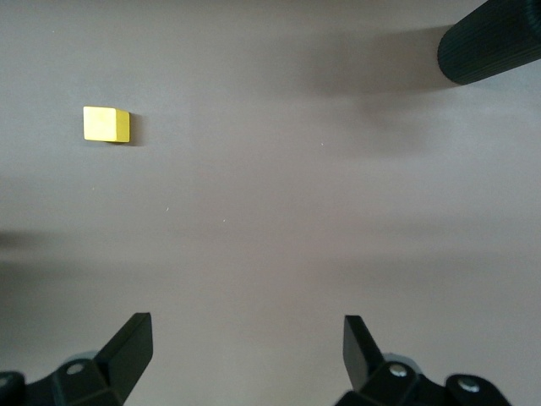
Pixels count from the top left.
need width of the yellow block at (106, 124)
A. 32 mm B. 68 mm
B
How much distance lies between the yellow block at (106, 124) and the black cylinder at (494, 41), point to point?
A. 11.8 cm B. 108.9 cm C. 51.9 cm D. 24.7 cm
C
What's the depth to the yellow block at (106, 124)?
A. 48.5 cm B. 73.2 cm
A
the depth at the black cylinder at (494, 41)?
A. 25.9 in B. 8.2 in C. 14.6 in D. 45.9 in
C
